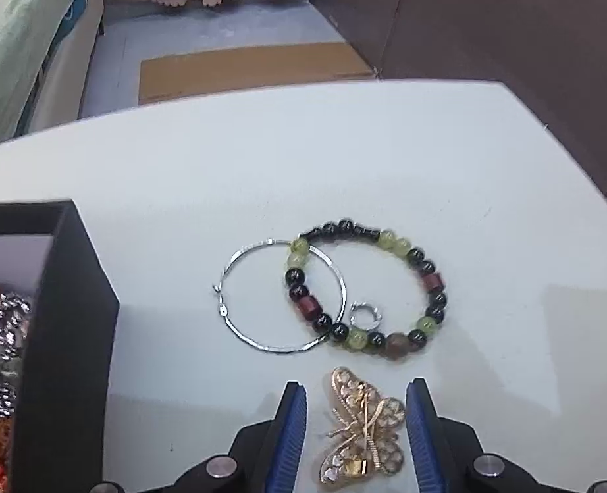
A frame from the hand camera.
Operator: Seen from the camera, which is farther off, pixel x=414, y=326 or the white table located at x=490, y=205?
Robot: white table located at x=490, y=205
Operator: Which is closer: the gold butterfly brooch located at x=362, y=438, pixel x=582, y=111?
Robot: gold butterfly brooch located at x=362, y=438
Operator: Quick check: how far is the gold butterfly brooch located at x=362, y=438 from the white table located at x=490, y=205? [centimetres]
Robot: 14.6
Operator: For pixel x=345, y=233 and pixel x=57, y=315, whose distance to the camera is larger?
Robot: pixel x=345, y=233
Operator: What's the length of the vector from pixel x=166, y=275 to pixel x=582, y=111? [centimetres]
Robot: 67.5
